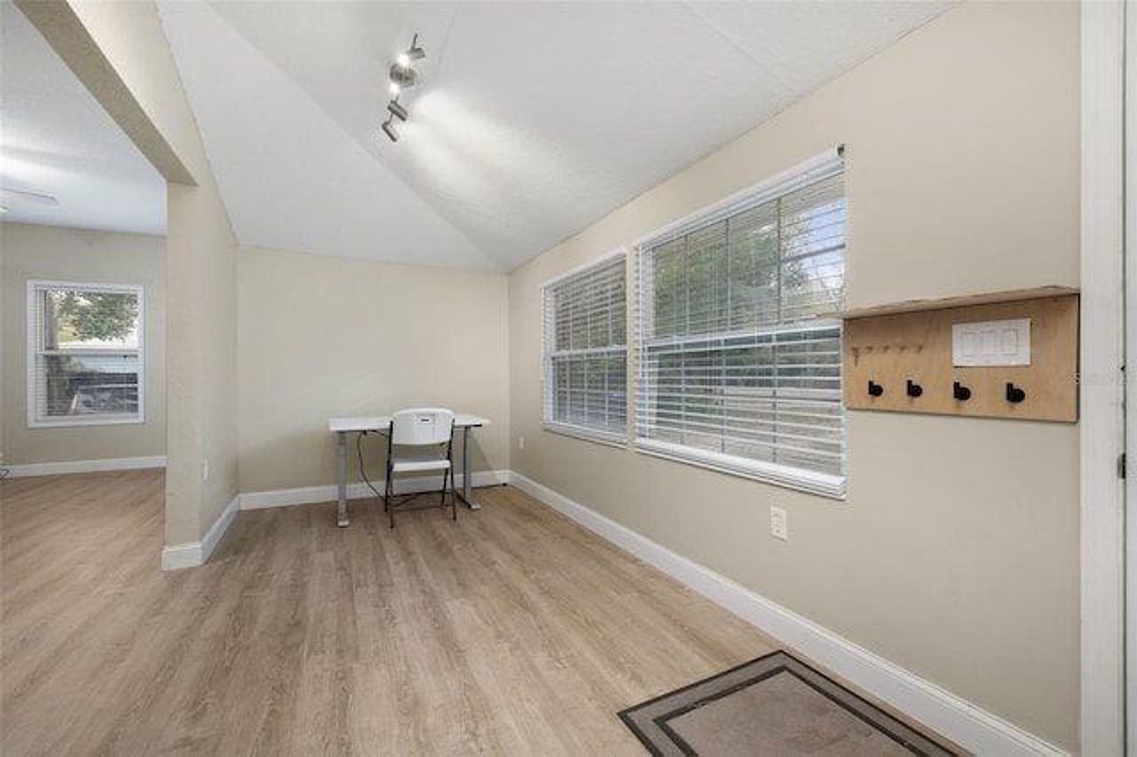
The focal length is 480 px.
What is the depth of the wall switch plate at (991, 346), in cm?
137.6
